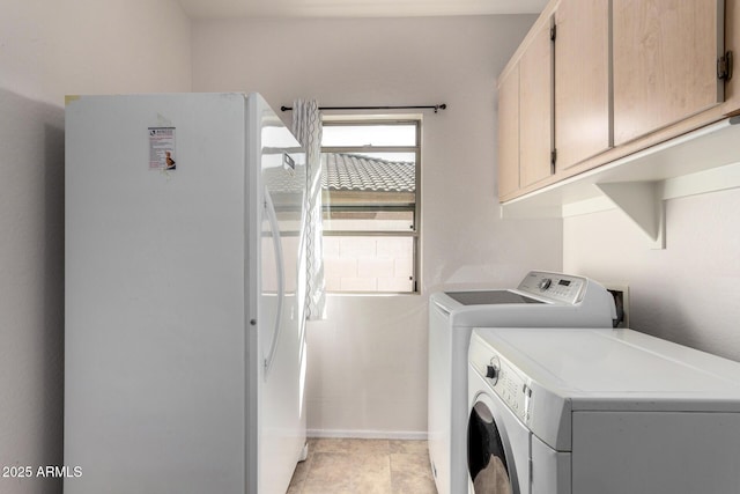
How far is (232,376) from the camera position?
1.50 m

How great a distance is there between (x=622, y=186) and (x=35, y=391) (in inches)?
93.6

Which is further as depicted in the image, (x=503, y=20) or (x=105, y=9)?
(x=503, y=20)

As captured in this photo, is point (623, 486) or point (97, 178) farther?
point (97, 178)

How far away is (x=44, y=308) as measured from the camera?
1.56 metres

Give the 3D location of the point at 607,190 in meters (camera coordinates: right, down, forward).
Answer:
(0.95, -0.23, 1.66)

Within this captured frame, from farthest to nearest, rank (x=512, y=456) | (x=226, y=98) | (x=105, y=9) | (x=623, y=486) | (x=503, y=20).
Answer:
(x=503, y=20) → (x=105, y=9) → (x=226, y=98) → (x=512, y=456) → (x=623, y=486)

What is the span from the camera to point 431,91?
106 inches

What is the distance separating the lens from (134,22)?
2152mm

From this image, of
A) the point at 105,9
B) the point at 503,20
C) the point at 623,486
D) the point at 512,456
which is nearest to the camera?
the point at 623,486

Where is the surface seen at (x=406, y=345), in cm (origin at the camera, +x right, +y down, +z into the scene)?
(24, 65, 271)

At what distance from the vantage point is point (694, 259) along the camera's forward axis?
149cm

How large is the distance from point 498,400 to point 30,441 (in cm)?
164

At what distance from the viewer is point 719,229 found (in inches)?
54.6

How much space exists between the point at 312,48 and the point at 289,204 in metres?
1.34

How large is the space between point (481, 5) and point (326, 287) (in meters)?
2.04

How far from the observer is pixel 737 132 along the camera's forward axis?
3.16ft

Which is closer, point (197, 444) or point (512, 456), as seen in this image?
point (512, 456)

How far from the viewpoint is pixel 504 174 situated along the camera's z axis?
251 centimetres

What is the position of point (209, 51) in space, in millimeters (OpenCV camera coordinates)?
(-1066, -1301, 2744)

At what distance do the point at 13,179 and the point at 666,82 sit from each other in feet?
6.67

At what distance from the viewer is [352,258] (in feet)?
9.36

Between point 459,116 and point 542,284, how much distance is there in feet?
4.03
